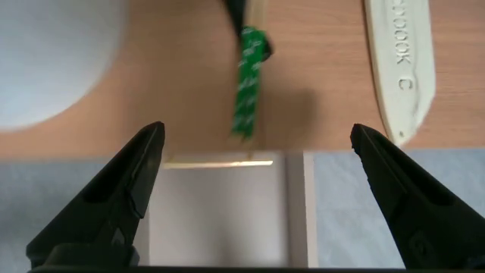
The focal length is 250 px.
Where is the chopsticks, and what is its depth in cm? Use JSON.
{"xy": [247, 98], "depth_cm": 18.7}
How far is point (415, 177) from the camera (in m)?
0.10
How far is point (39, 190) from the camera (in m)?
0.88
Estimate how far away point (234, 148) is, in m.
0.19
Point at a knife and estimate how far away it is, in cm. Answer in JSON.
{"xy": [402, 68], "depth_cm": 19.6}
